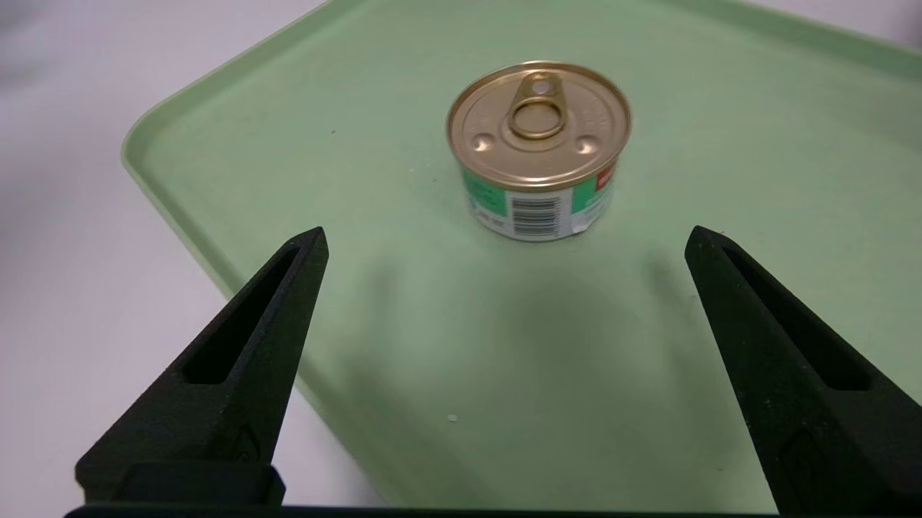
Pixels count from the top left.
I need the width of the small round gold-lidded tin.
6.2 cm

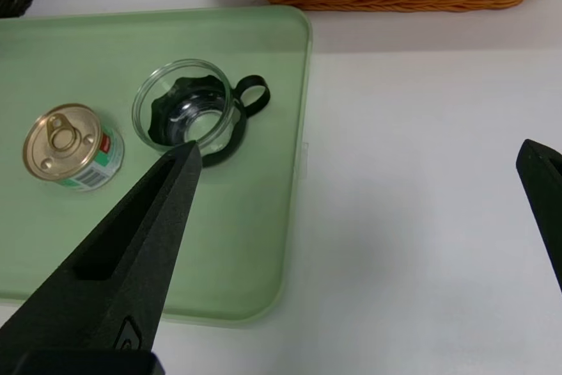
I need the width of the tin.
7.4 cm

